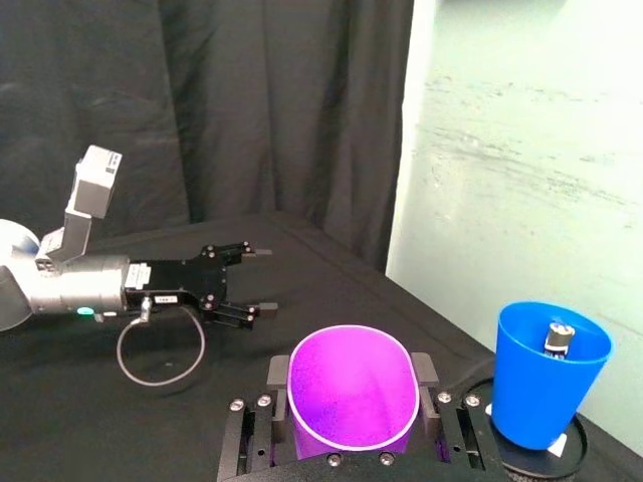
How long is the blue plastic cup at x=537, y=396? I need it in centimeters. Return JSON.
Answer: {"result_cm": 9.4}
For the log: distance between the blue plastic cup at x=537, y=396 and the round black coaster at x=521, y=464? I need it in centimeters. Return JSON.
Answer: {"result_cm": 5.3}
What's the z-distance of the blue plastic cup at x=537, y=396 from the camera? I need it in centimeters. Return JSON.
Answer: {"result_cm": 23.5}
